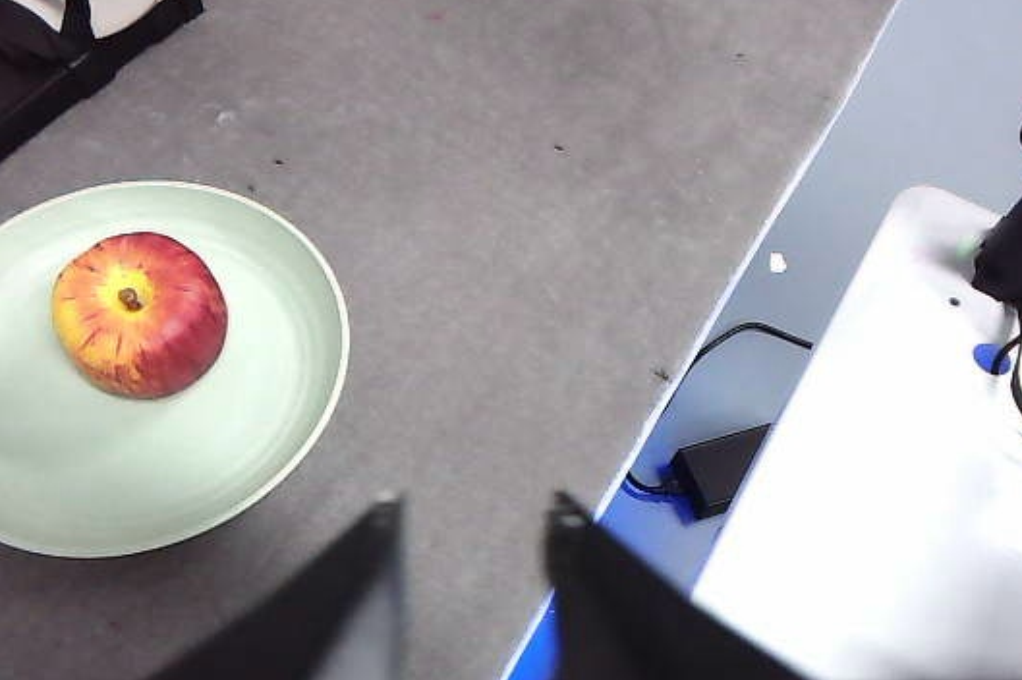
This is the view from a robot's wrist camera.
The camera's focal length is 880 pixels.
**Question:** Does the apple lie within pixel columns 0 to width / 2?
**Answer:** yes

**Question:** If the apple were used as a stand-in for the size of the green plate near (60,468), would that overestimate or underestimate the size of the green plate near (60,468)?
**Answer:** underestimate

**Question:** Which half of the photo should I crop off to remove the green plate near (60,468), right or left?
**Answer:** left

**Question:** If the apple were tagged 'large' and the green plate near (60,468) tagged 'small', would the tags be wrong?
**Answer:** yes

